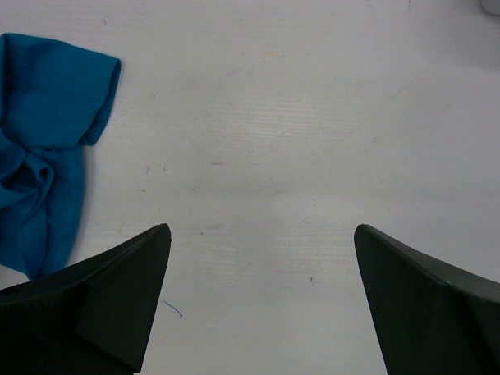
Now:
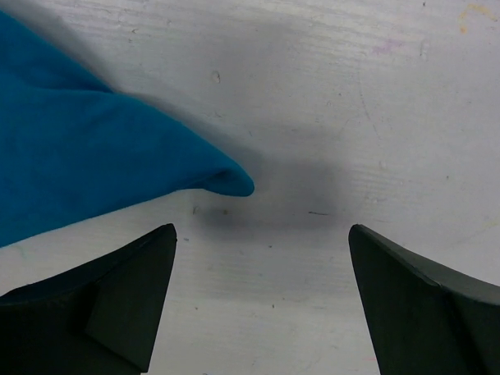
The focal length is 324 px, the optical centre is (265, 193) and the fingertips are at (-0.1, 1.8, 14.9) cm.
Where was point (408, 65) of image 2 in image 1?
[244, 79]
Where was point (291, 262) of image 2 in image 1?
[207, 198]
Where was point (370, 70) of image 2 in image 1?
[227, 84]
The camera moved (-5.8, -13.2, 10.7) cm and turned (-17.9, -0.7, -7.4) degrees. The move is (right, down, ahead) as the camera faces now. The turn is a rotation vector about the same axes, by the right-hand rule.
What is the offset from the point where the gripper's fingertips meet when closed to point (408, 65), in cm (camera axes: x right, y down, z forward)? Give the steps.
Same point in image 1: (244, 79)
Lens distortion: small
Without the rotation = (244, 79) rotated by (17.9, 0.7, 7.4) degrees = (269, -55)
Parallax in x = 269 - 408 = -139 px
Pixels from centre = 269 - 265 = 4 px
Depth = (focal length · move right - pixels from centre · move ahead) / parallax = (324 · (-5.8) - 4 · 10.7) / (-139) = (-1879.2 - 42.8) / (-139) = -1922 / (-139) = 13.8 cm
Right of the camera = (x - centre x) · depth / focal length = (408 - 265) · 13.8 / 324 = 6.1 cm
Down from the camera = (y - centre y) · depth / focal length = (65 - 193) · 13.8 / 324 = -5.5 cm
From the fingertips = (right, down, depth) - fingertips = (6.1, -5.5, 13.8) - (-0.1, 1.8, 14.9) = (6.2, -7.3, -1.1) cm
Between the fingers? no
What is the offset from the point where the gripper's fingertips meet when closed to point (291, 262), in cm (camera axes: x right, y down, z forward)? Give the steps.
Same point in image 1: (207, 198)
Lens distortion: small
Without the rotation = (207, 198) rotated by (17.9, 0.7, 7.4) degrees = (215, 86)
Parallax in y = 86 - 262 = -176 px
Pixels from centre = 86 - 193 = -107 px
Depth = (focal length · move down - pixels from centre · move ahead) / parallax = (324 · (-13.2) - (-107) · 10.7) / (-176) = (-4276.8 - (-1144.9)) / (-176) = -3131.9 / (-176) = 17.8 cm
Right of the camera = (x - centre x) · depth / focal length = (291 - 265) · 17.8 / 324 = 1.4 cm
Down from the camera = (y - centre y) · depth / focal length = (262 - 193) · 17.8 / 324 = 3.8 cm
From the fingertips = (right, down, depth) - fingertips = (1.4, 3.8, 17.8) - (-0.1, 1.8, 14.9) = (1.5, 2.0, 2.9) cm
Between the fingers? no
